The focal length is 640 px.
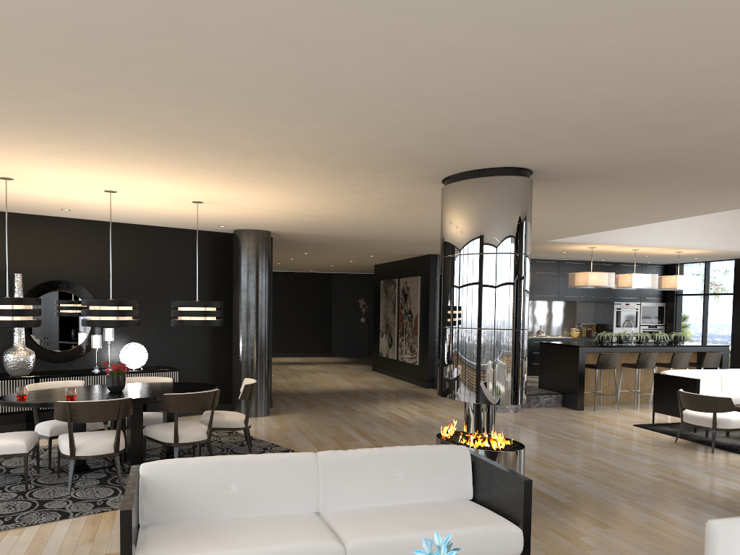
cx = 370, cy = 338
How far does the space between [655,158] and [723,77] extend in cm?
164

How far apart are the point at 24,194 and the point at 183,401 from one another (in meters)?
2.75

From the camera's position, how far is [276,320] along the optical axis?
20.3 meters

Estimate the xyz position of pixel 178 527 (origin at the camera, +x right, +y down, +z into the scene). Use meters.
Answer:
(-0.99, 0.97, 3.29)

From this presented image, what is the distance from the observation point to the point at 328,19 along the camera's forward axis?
7.98 ft

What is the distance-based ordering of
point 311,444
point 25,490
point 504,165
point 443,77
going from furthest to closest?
point 311,444
point 25,490
point 504,165
point 443,77

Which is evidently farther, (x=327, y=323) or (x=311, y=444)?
(x=327, y=323)

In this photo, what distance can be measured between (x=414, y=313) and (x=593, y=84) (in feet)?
34.7

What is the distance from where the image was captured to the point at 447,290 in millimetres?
5294

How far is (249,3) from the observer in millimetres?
2309

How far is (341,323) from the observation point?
68.3 feet

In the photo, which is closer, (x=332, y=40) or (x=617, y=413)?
(x=332, y=40)

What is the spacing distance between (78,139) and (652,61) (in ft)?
11.6

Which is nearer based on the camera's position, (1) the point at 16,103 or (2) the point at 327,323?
(1) the point at 16,103

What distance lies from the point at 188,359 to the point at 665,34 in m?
7.98

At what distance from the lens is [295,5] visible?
232 cm

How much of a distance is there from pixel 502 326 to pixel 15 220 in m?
6.26

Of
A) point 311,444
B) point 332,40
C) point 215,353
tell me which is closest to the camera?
point 332,40

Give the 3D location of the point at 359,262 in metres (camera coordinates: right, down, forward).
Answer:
(-0.26, -1.88, 15.76)

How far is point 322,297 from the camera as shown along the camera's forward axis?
67.9ft

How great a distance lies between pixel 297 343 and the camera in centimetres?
2051

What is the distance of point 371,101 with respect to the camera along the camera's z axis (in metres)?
3.39

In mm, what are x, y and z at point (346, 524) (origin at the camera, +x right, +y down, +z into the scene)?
(-124, 976, 3355)
